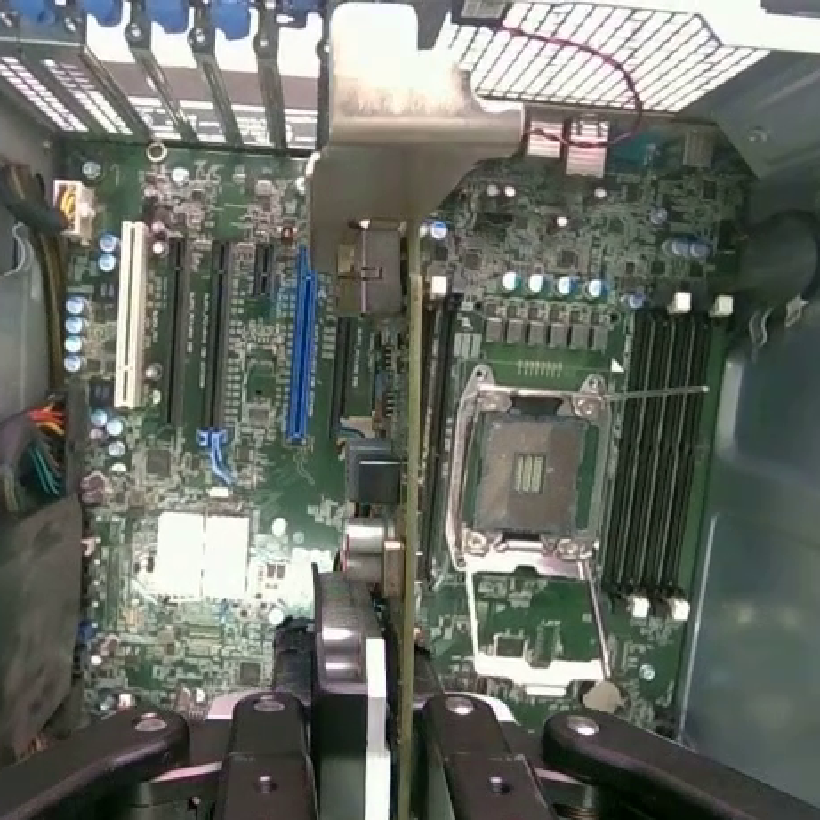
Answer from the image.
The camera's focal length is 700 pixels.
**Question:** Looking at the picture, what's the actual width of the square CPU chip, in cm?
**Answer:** Around 5.0 centimetres, I'd say.

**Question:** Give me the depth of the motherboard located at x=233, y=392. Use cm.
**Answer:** It's 33.9 centimetres away.

